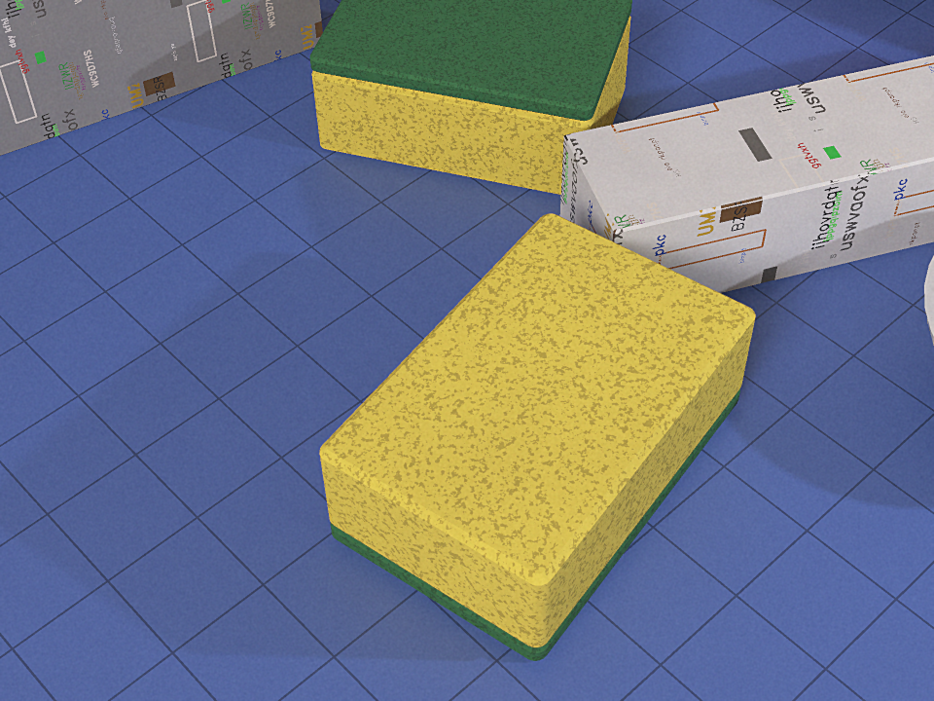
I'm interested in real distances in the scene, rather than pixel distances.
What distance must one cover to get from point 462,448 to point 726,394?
0.085 m

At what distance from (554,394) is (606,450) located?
0.072 ft

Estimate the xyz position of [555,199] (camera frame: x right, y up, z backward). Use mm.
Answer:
(29, 50, -488)

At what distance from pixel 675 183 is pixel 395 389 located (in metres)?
0.111

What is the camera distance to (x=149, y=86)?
0.515 metres

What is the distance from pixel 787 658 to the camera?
0.378 metres

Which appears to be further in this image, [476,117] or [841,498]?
[476,117]

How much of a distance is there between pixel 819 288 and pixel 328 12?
0.215 meters

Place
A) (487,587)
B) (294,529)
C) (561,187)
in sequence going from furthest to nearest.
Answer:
(561,187) > (294,529) > (487,587)

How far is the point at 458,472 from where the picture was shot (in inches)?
14.52

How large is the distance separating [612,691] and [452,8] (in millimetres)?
233

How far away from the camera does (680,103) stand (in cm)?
51.8

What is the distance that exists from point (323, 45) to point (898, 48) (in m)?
0.210

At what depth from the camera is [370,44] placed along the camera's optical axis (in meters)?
0.478

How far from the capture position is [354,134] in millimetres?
493

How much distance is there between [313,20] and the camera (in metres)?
0.531

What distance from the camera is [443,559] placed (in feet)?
1.214

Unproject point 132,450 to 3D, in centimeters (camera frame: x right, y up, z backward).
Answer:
(-9.5, -2.8, -42.4)

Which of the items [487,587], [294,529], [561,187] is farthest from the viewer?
[561,187]

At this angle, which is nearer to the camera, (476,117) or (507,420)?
(507,420)

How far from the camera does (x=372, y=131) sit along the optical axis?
19.28 inches

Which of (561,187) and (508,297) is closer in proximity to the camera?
(508,297)

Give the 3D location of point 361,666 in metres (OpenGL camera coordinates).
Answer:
(-0.027, -0.080, -0.378)
